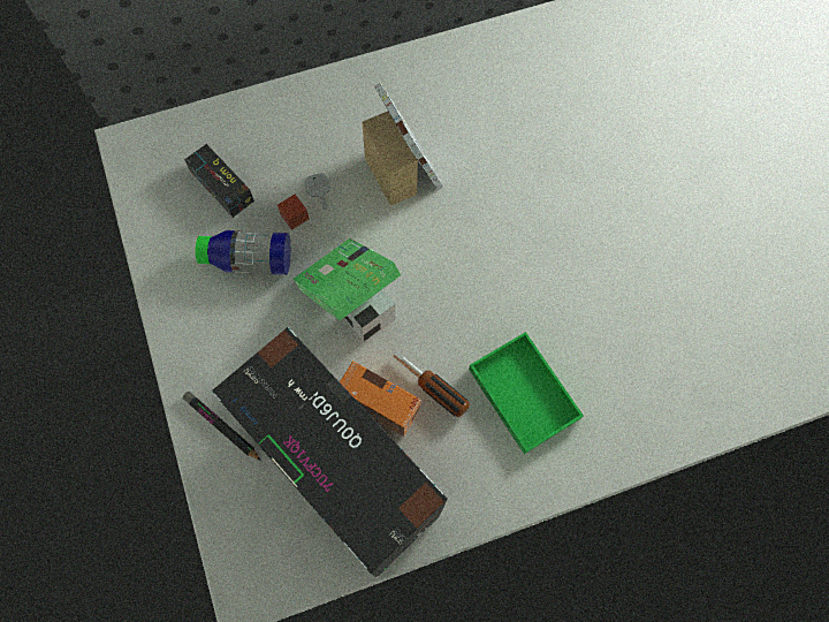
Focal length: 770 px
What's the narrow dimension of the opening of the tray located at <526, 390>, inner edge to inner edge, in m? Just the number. 0.065
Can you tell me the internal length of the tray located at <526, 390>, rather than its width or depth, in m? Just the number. 0.099
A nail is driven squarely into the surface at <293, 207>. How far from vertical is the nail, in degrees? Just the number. 0
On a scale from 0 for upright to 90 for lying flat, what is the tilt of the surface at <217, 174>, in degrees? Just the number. 90
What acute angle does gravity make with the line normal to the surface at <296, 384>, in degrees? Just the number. 0
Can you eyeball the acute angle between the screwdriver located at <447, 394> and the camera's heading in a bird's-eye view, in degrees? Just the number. 52
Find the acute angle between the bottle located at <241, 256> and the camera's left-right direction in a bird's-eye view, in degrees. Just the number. 3
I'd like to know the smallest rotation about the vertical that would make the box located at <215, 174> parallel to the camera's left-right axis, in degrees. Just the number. 47
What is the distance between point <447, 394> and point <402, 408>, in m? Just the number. 0.055
